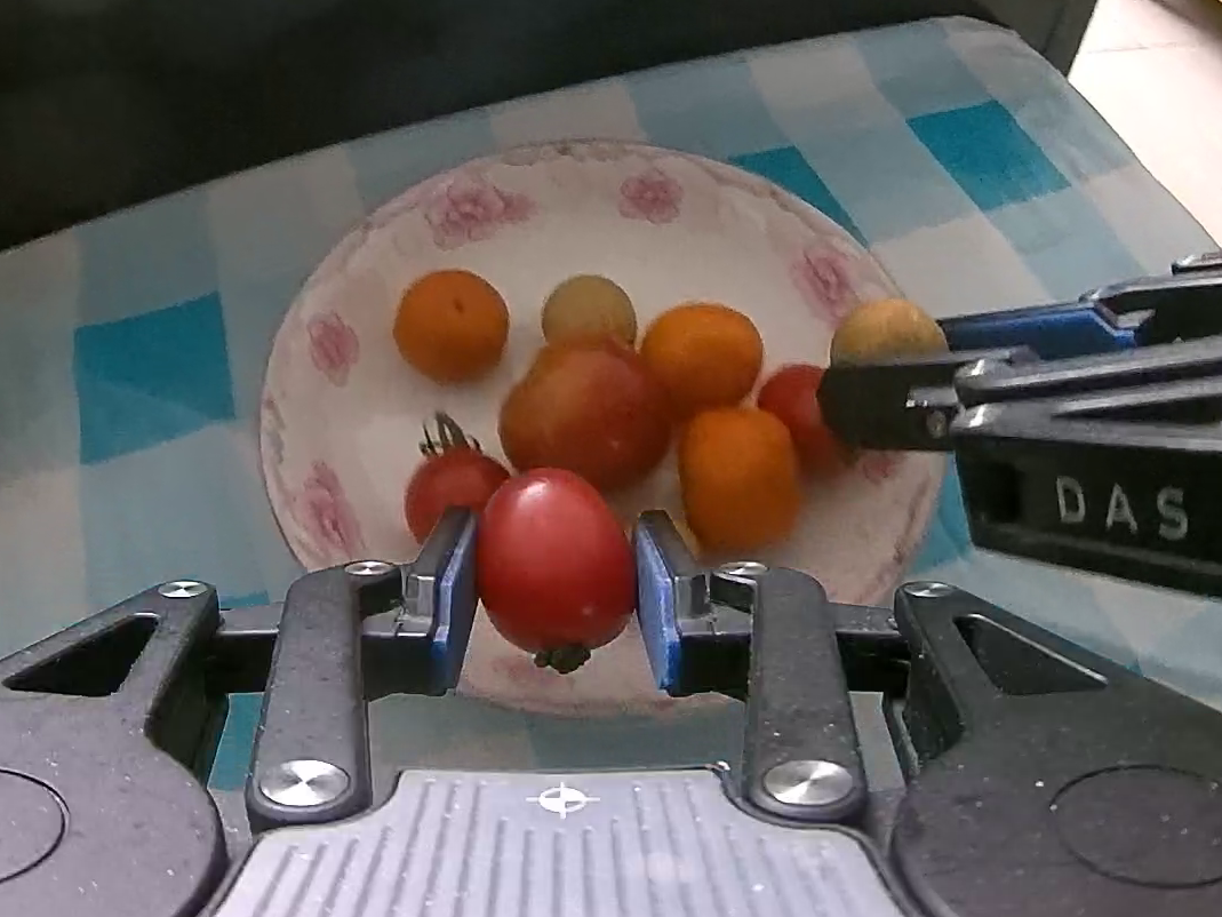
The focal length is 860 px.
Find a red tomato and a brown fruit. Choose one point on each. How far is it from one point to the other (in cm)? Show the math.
Red tomato: pixel (553, 559), depth ≈ 13.6 cm
Brown fruit: pixel (592, 415), depth ≈ 20.7 cm
Difference across the image ≈ 1.9 cm
Depth difference = 20.7 - 13.6 = 7.1 cm
Distance = √(difference across the image² + depth difference²) = √(1.9² + 7.1²) = 7.3 cm
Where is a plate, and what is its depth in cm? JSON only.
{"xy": [675, 224], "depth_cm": 27.9}
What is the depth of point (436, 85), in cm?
31.3
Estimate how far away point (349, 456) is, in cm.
22.7
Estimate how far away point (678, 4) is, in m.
0.32
